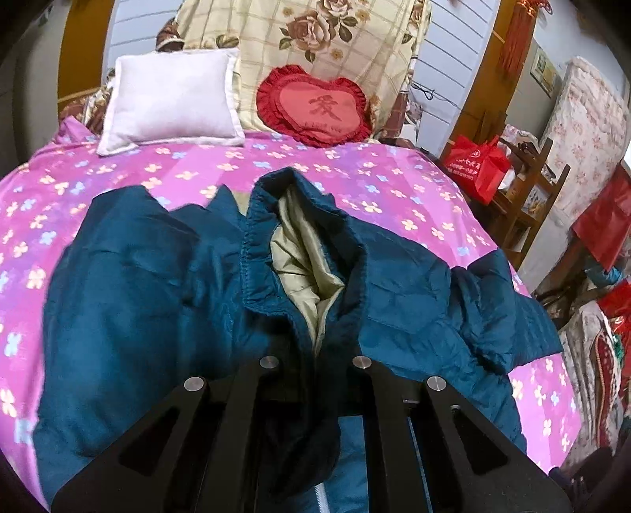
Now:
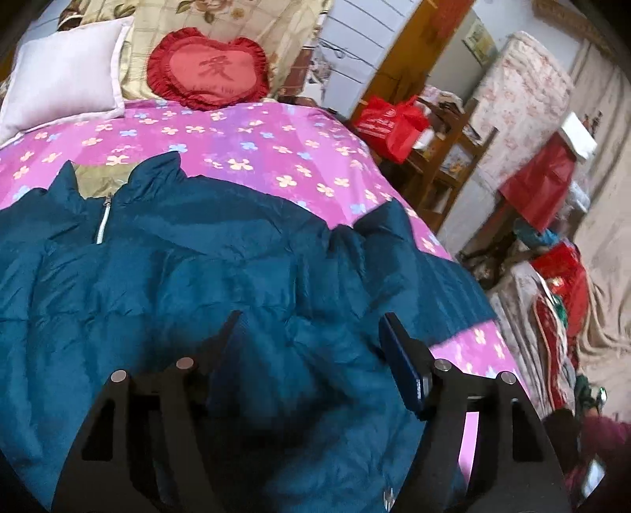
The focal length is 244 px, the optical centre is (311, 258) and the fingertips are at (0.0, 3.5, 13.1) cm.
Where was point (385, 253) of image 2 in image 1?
[494, 290]
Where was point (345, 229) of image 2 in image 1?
[463, 270]
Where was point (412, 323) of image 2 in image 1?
[511, 341]
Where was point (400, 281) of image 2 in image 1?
[504, 310]
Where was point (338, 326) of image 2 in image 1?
[463, 342]
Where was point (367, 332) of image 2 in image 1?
[481, 347]
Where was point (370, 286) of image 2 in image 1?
[484, 313]
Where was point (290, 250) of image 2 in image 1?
[429, 285]
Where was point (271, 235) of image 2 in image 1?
[416, 272]
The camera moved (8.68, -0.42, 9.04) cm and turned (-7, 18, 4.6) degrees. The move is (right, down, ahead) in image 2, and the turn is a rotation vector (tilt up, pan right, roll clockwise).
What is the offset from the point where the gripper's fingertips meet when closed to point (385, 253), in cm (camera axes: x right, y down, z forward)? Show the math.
Same point in image 1: (494, 290)
Lens distortion: too large to triangulate
Depth by eye ≈ 24.7 cm
Right of the camera ≈ 7.7 cm
Down from the camera ≈ -0.6 cm
From the fingertips = (right, down, depth) − fingertips = (7.7, -0.6, 24.7) − (0.0, 3.5, 13.1) = (7.7, -4.1, 11.6) cm
If I closed now, would that point be between the fingertips? no
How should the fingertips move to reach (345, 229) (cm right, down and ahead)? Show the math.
Same point in image 1: (463, 270)
Lens distortion: too large to triangulate
Depth by eye ≈ 29.3 cm
Right of the camera = (x − centre x) × depth / focal length = (345 − 311) × 29.3 / 244 = 4.1 cm
Down from the camera = (y − centre y) × depth / focal length = (229 − 258) × 29.3 / 244 = -3.5 cm
From the fingertips = (right, down, depth) − fingertips = (4.1, -3.5, 29.3) − (0.0, 3.5, 13.1) = (4.1, -7.0, 16.2) cm
If I closed now, would that point be between the fingertips? no
